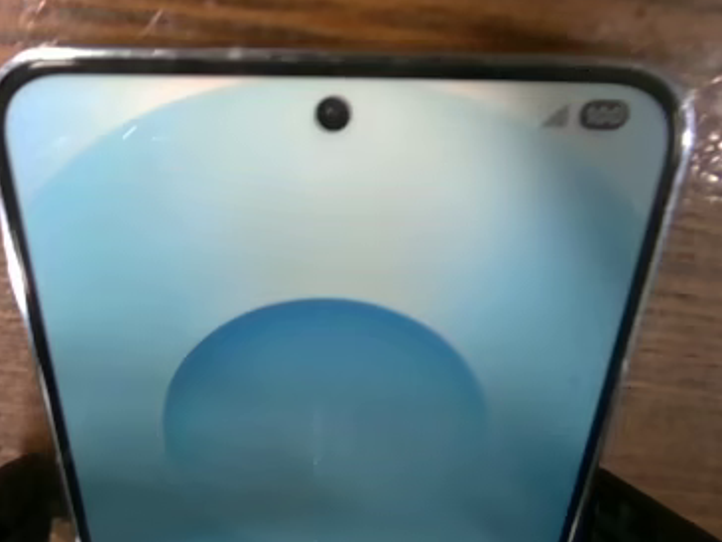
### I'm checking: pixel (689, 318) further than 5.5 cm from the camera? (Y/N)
Y.

